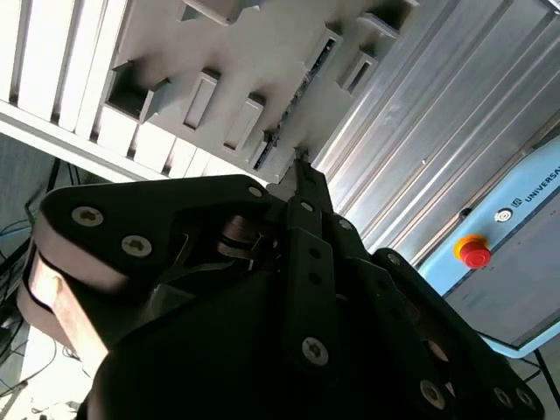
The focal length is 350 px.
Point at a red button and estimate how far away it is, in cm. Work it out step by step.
Position in the image: (475, 254)
Opposite edges: (465, 244), (484, 265)
Size in the image = √((484 − 465)² + (265 − 244)²) = 28 px
Real size ≈ 2.9 cm
Depth = focal length × real size ÷ size in the image = 350 × 2.9 ÷ 28 = 36.2 cm
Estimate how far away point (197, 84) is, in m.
0.311
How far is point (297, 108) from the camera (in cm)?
33.4
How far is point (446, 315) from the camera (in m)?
0.105
